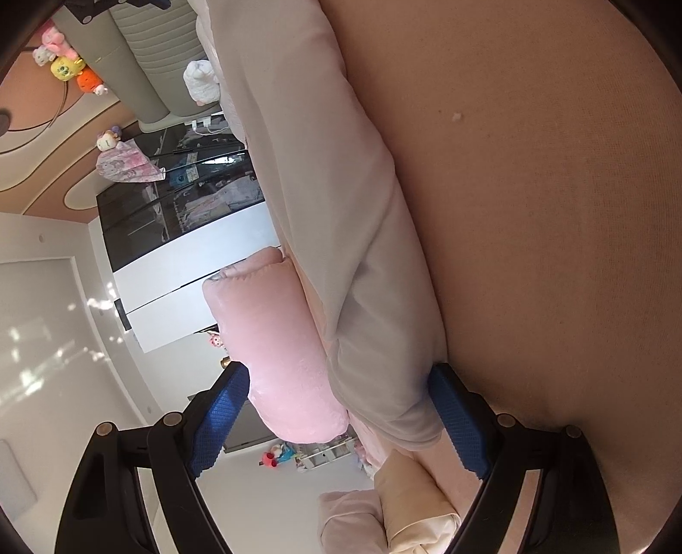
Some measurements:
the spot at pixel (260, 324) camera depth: 845 millimetres.
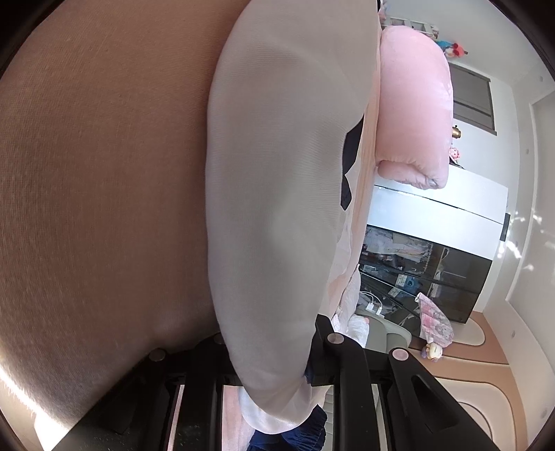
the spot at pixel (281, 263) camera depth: 62 millimetres.
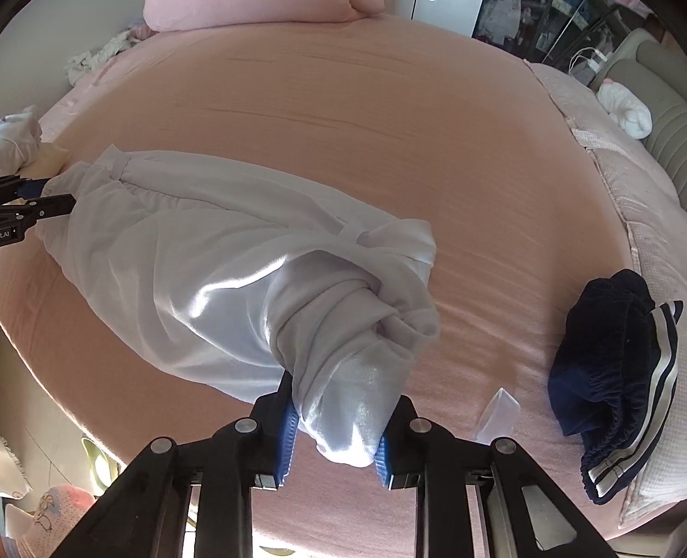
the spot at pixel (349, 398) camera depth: 83 millimetres.
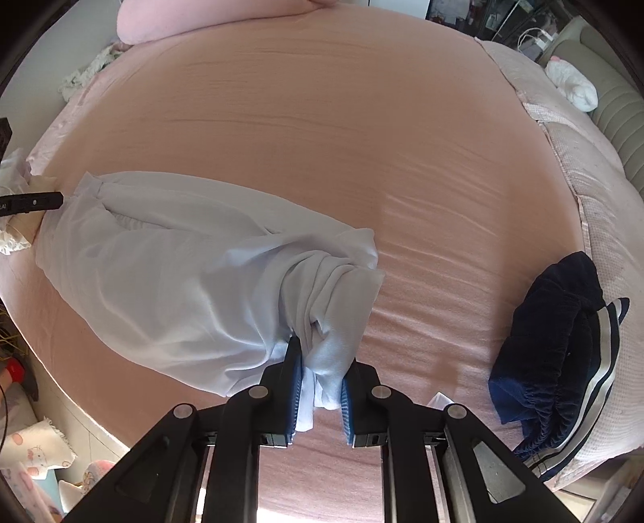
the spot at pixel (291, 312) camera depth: 122 millimetres.
